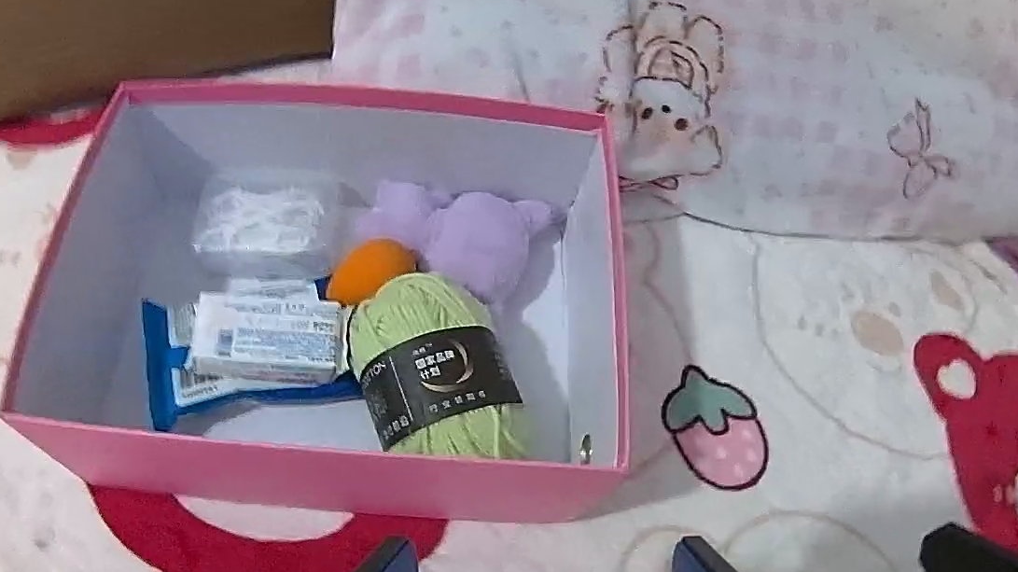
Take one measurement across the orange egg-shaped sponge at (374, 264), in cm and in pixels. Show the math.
Physical span ~ 5.3 cm
Opposite edges: (326, 294), (406, 246)
Span in the image = sqrt((406 - 326)**2 + (294 - 246)**2) = 93 px
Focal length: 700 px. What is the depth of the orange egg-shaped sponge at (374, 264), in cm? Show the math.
Distance from the camera = focal length * physical span / span in the image = 700 * 5.3 / 93 = 39.9 cm
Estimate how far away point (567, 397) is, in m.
0.409
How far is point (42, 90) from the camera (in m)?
0.390
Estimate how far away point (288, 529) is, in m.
0.351
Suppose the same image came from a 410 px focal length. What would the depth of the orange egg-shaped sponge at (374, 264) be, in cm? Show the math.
Distance from the camera = focal length * physical span / span in the image = 410 * 5.3 / 93 = 23.4 cm
